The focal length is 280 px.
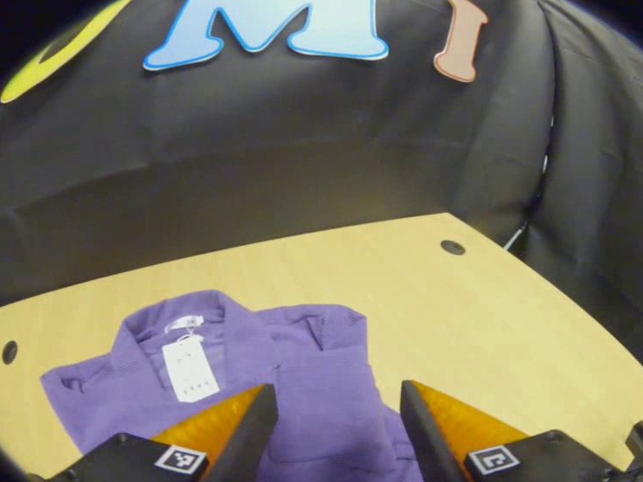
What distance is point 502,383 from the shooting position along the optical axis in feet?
0.867

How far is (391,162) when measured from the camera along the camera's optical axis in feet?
1.769

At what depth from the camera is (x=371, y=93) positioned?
1.423 ft

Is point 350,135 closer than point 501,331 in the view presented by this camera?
No

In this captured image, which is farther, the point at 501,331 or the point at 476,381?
the point at 501,331

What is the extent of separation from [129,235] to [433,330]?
548mm

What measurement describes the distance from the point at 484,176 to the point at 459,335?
0.534m

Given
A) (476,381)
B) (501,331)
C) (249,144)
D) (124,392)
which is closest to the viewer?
(124,392)

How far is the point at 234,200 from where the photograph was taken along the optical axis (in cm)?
47.5

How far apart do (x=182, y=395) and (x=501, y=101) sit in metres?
0.907

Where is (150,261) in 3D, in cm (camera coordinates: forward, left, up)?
(46.3, 33.3, -3.4)

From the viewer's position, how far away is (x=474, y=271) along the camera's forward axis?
49.3cm

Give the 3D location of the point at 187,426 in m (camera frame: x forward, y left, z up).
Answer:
(0.083, 0.061, -0.087)

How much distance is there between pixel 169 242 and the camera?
46.4 centimetres

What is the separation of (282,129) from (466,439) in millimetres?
486

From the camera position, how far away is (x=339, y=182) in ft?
1.729

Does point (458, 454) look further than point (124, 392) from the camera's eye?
No

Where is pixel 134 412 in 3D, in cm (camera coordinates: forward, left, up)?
(17.9, 19.8, -18.5)

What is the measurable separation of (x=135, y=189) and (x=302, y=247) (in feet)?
1.103

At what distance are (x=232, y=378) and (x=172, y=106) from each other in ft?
1.456

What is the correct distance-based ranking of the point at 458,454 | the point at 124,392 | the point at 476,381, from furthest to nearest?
the point at 476,381 → the point at 124,392 → the point at 458,454

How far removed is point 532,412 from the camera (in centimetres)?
21.3

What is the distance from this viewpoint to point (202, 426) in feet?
0.280
